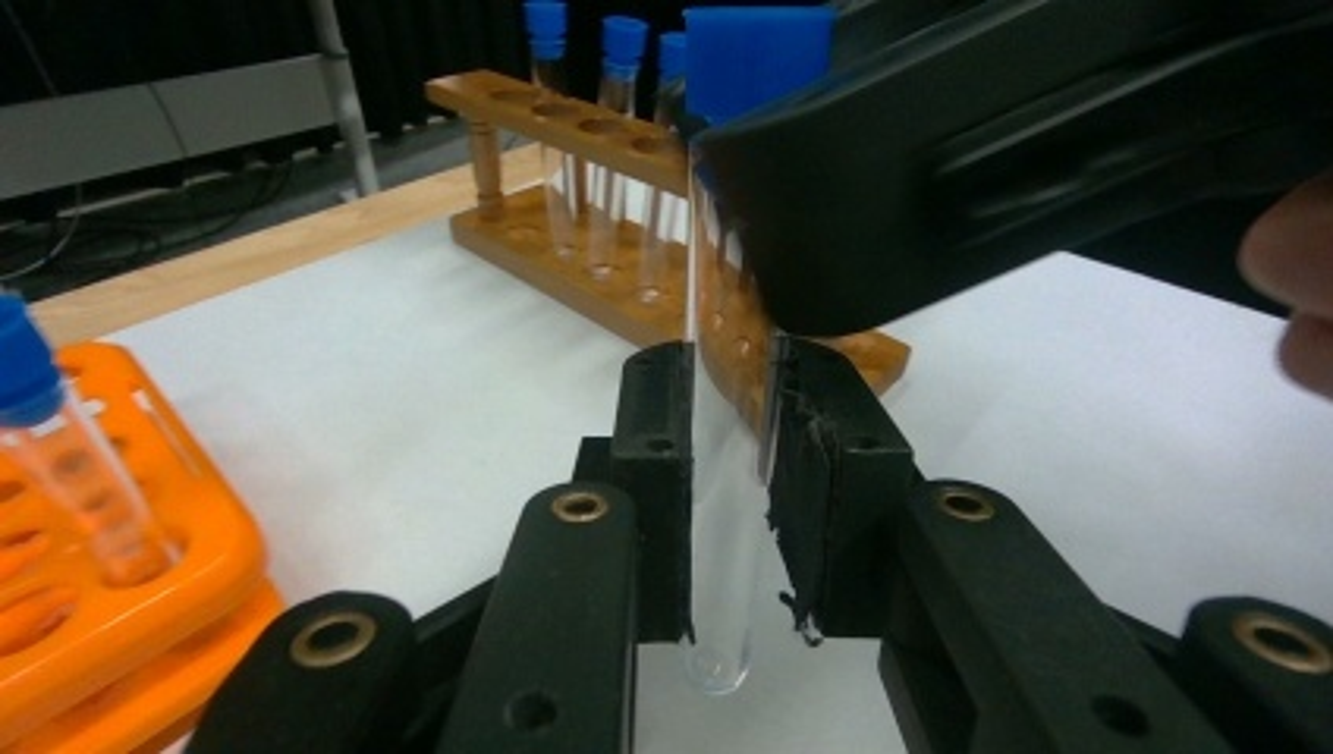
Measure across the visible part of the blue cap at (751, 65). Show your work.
Actual size ≈ 1.3 cm
Opposite edges: (686, 65), (828, 65)
Size in the image = 828 - 686 = 142 px
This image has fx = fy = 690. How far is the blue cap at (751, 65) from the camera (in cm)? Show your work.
Distance = focal length * actual size / size in the image = 690 * 1.3 / 142 = 6.3 cm
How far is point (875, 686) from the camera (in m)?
0.188
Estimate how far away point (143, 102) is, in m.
1.326
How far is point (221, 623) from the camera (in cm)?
16.7
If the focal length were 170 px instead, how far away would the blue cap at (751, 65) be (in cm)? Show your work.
Distance = focal length * actual size / size in the image = 170 * 1.3 / 142 = 1.6 cm
